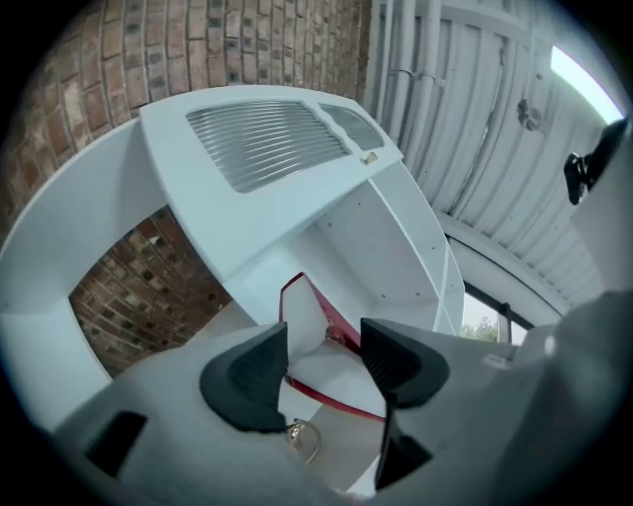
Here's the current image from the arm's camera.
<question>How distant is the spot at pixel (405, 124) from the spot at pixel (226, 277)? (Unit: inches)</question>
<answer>55.8 inches</answer>
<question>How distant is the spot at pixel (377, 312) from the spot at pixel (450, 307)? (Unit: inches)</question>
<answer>16.2 inches</answer>
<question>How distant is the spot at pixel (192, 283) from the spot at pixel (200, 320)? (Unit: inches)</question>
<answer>9.9 inches</answer>
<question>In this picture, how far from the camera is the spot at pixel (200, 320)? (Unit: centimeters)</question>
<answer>61.9 centimeters</answer>
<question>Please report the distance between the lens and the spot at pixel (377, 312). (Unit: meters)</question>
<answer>0.499 meters</answer>
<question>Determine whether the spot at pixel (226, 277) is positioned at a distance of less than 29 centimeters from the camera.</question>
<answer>yes</answer>
